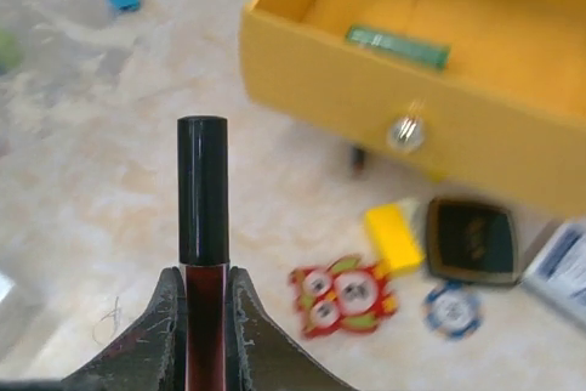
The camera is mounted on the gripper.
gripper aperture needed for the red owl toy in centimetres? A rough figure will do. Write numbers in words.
seven centimetres
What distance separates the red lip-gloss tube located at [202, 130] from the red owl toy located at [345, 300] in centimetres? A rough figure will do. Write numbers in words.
twenty-seven centimetres
